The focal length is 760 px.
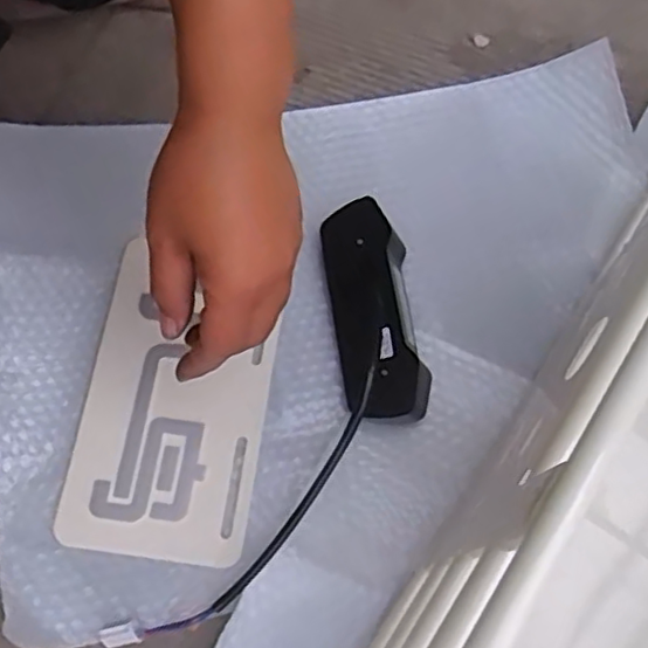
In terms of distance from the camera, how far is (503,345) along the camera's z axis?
1.735ft

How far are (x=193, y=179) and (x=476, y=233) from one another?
0.28 m

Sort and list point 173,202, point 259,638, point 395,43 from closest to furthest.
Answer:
point 173,202 → point 259,638 → point 395,43

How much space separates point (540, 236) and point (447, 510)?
21.6 cm

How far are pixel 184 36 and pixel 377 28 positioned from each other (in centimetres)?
34.5

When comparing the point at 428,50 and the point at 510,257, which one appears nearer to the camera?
the point at 510,257

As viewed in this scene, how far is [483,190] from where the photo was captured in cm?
58.2

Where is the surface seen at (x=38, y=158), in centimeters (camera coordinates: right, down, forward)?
(-20.3, -11.7, 54.1)

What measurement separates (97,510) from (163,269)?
0.19 metres

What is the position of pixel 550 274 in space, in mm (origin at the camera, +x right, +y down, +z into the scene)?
(164, -36, 552)

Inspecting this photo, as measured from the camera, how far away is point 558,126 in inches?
23.33

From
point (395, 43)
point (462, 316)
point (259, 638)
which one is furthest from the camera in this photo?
point (395, 43)

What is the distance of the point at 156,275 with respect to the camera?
0.38 meters

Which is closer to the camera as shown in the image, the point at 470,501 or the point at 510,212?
the point at 470,501

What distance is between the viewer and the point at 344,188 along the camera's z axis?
22.68 inches

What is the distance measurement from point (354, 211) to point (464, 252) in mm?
89

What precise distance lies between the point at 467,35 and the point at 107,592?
0.51m

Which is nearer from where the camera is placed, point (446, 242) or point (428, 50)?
point (446, 242)

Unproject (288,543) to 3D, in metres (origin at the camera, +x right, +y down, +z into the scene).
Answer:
(-0.022, 0.134, 0.461)

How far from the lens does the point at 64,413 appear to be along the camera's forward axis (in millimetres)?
497

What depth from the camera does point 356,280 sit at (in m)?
0.51

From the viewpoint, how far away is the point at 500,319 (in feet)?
1.77

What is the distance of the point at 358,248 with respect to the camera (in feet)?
1.74
